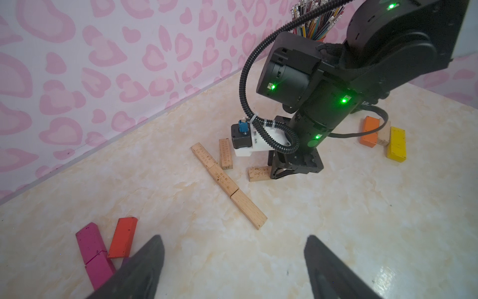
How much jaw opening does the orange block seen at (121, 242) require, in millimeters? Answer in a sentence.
The orange block seen at (121, 242) is roughly 34 millimeters across.

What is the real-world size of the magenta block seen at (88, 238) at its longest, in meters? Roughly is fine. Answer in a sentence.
Physically, the magenta block seen at (88, 238) is about 0.06 meters in length.

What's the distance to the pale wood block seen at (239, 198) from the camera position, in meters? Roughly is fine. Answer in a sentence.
The depth of the pale wood block seen at (239, 198) is 0.33 meters.

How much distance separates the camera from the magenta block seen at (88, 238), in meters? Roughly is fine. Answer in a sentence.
The magenta block seen at (88, 238) has a depth from the camera of 0.29 meters.

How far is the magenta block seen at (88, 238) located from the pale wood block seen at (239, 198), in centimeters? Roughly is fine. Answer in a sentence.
The estimated distance from the pale wood block seen at (239, 198) to the magenta block seen at (88, 238) is 27 centimeters.

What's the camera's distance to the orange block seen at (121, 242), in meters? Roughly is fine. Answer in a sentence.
The camera is separated from the orange block seen at (121, 242) by 0.29 meters.

